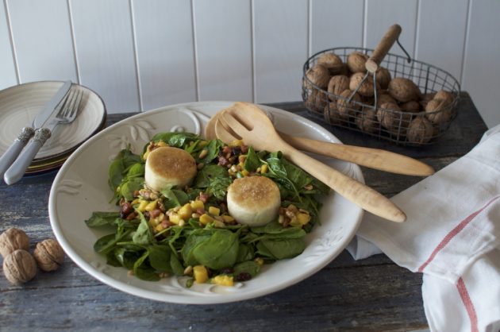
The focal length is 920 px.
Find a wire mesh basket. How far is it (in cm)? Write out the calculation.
Pixel: (386, 114)
Edges: (302, 90), (456, 110)
Apparent size = sqrt((456 - 302)^2 + (110 - 90)^2) = 155 px
Real size: about 21.0 cm
Distance from the camera = focal length * real size / apparent size = 920 * 21.0 / 155 = 124.6 cm
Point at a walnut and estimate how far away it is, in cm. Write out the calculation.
Pixel: (404, 90)
Edges: (389, 84), (421, 96)
Apparent size = sqrt((421 - 389)^2 + (96 - 84)^2) = 34 px
Real size: about 4.6 cm
Distance from the camera = focal length * real size / apparent size = 920 * 4.6 / 34 = 124.5 cm
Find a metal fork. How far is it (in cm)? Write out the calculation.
Pixel: (44, 136)
Edges: (5, 183), (82, 90)
Apparent size = sqrt((82 - 5)^2 + (183 - 90)^2) = 121 px
Real size: about 15.4 cm
Distance from the camera = focal length * real size / apparent size = 920 * 15.4 / 121 = 117.1 cm
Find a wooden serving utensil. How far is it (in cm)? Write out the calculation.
Pixel: (341, 150)
Edges: (211, 118), (433, 172)
Apparent size = sqrt((433 - 211)^2 + (172 - 118)^2) = 228 px
Real size: about 27.5 cm
Distance from the camera = focal length * real size / apparent size = 920 * 27.5 / 228 = 111.0 cm
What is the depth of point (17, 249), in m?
1.053
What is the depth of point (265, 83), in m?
1.547
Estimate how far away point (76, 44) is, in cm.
146.4
